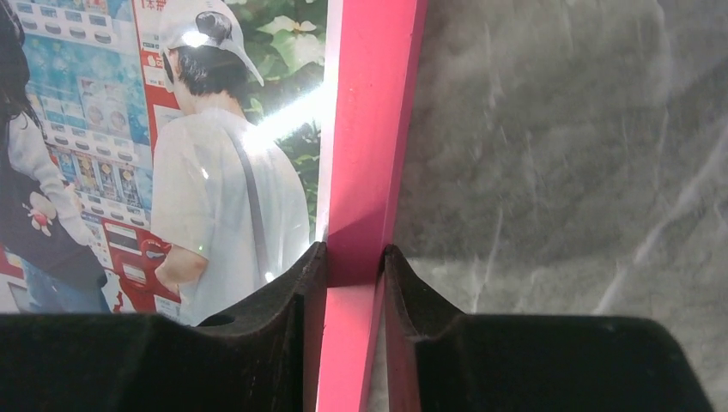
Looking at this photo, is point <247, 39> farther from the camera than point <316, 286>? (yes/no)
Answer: Yes
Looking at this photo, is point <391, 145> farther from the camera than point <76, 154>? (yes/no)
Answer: No
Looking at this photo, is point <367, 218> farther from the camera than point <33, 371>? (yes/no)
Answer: Yes
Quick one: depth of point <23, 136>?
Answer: Roughly 18 centimeters
